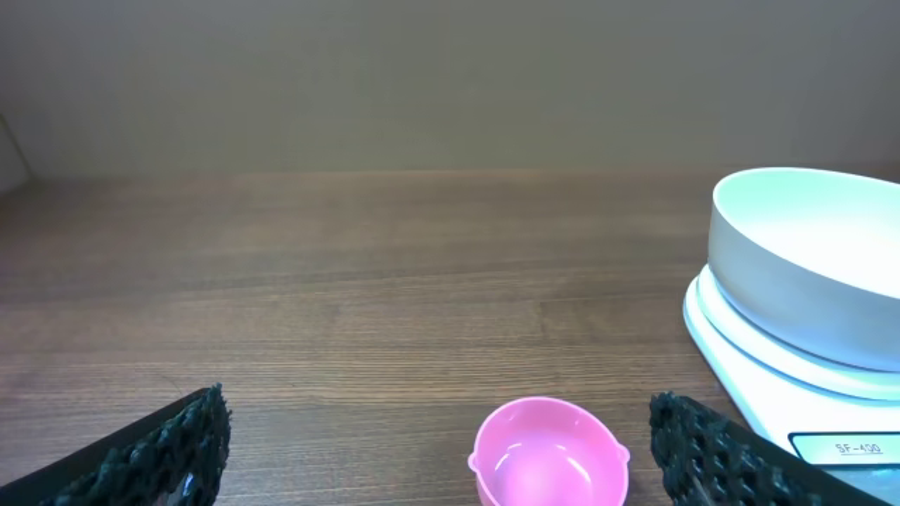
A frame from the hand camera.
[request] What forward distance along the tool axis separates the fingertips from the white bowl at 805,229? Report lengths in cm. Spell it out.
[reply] twenty-five centimetres
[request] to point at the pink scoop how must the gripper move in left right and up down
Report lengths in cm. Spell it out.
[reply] right six centimetres and down fourteen centimetres
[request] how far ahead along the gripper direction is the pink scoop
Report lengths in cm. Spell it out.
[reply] eleven centimetres
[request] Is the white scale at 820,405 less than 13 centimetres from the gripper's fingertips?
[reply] no
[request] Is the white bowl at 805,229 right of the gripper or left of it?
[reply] right
